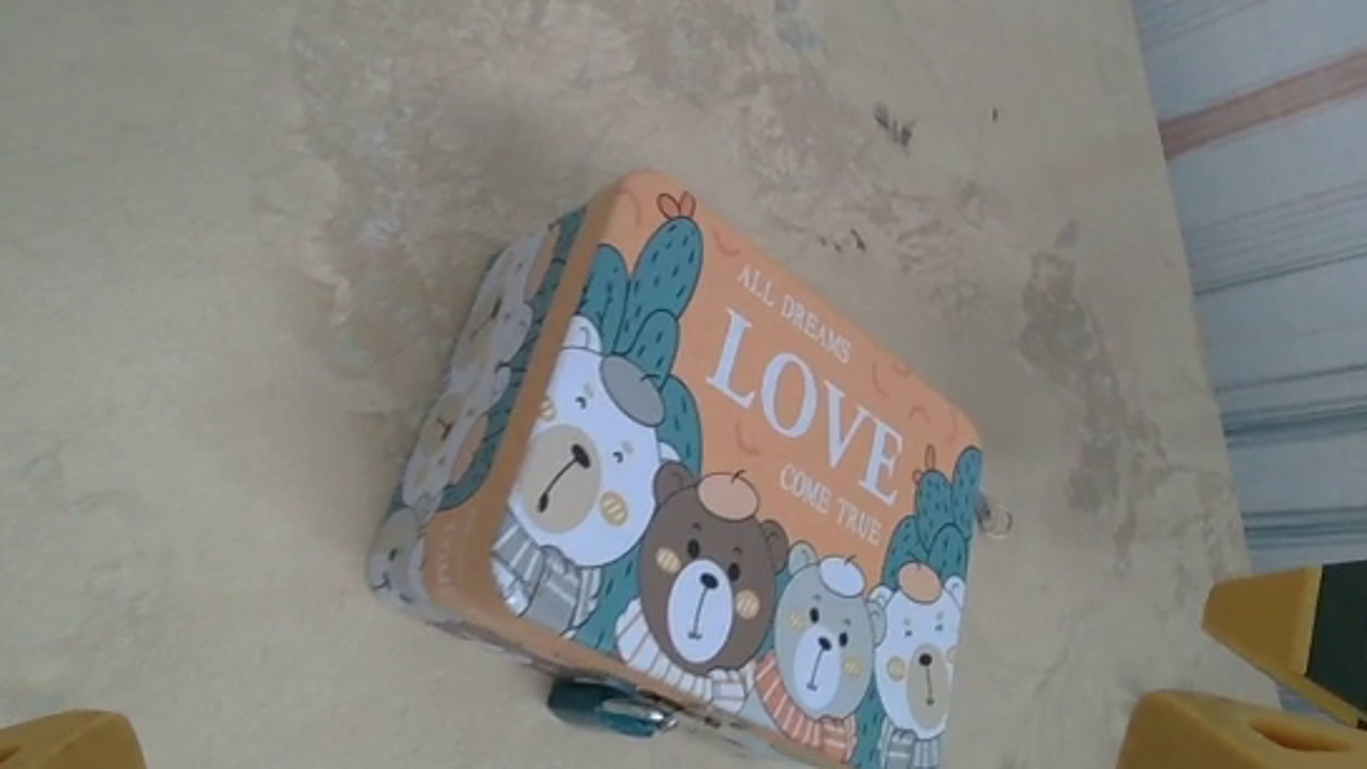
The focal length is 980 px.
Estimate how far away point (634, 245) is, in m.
0.263
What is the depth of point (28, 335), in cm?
23.6
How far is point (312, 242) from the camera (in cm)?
28.5
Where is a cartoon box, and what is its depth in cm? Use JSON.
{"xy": [682, 493], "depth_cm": 25.9}
